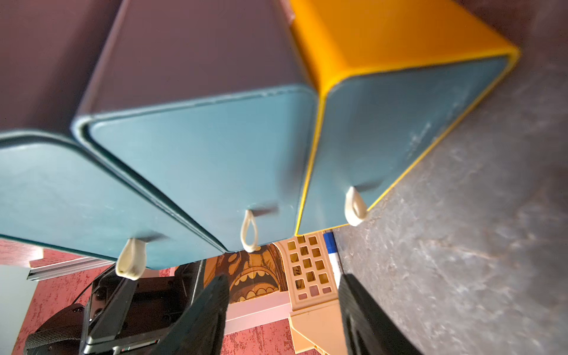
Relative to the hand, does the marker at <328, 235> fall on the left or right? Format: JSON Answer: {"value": "right"}
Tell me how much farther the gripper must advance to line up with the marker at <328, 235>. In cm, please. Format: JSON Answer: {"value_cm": 19.4}
